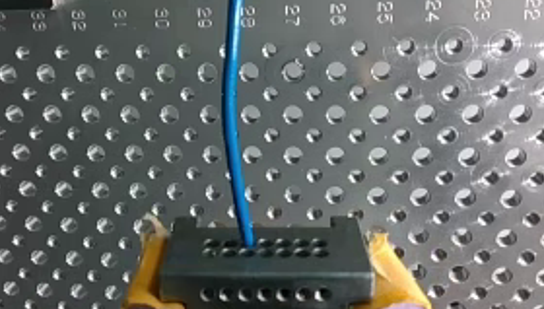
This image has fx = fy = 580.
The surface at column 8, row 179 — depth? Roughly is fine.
Close to 30cm.
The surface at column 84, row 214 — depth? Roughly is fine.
Roughly 30cm from the viewpoint.
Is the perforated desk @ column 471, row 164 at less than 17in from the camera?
Yep.
